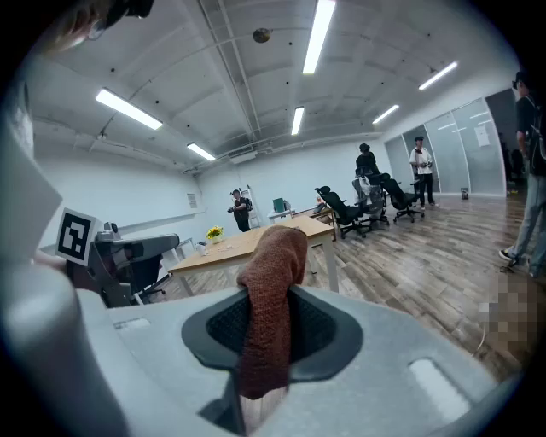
**Distance of the point at [215, 202] from the lens?
(A) 1639 centimetres (B) 485 centimetres (C) 892 centimetres**
B

**Quick one: depth of the point at [267, 170]?
(A) 935 centimetres (B) 463 centimetres**
B

**Which of these two is further from the camera: the point at [190, 278], the point at [207, 182]?
(A) the point at [190, 278] (B) the point at [207, 182]**
B

